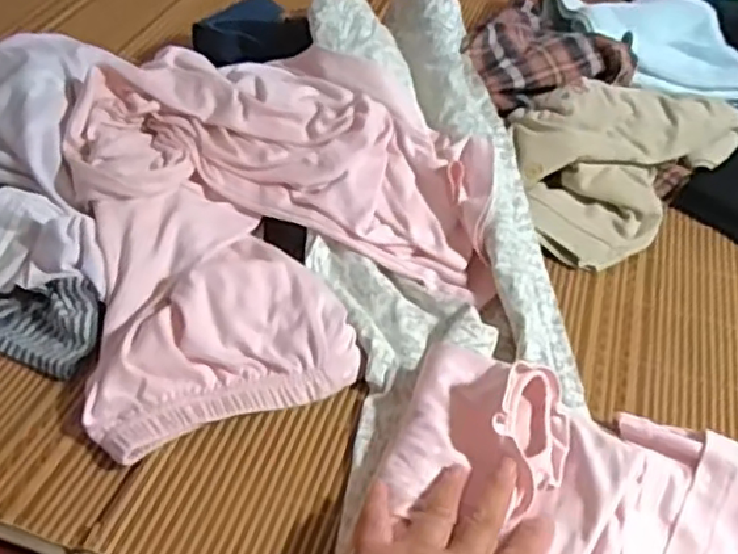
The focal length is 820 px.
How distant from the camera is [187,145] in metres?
0.690

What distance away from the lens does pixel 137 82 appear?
0.698 meters

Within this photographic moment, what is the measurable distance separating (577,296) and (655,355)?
0.077 meters

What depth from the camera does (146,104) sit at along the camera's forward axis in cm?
70.0

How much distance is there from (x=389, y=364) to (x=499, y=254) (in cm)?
14.1

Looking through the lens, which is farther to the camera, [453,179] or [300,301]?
[453,179]

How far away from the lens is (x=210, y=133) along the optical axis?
70.2 cm

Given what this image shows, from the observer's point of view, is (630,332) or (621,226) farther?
(621,226)

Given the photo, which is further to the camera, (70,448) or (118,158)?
(118,158)

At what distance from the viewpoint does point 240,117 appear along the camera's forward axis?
704mm

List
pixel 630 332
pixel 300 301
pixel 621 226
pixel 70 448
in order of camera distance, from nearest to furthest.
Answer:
1. pixel 70 448
2. pixel 300 301
3. pixel 630 332
4. pixel 621 226

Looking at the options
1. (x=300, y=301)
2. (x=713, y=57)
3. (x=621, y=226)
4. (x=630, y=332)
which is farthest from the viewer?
(x=713, y=57)

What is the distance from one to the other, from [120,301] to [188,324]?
0.066 m

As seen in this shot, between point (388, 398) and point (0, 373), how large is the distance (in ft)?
0.881

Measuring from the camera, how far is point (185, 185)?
0.671 metres

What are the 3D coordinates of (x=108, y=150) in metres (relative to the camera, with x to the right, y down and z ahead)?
(-0.210, -0.102, 0.650)

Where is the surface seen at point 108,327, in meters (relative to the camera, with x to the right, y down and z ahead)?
(-0.188, 0.036, 0.586)

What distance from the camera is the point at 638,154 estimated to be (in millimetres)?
779

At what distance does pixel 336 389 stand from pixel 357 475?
0.230 feet

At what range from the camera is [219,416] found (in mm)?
549

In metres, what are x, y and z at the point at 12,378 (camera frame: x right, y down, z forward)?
(-0.245, 0.070, 0.558)

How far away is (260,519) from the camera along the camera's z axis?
51.4cm

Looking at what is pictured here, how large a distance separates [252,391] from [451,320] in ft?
0.549
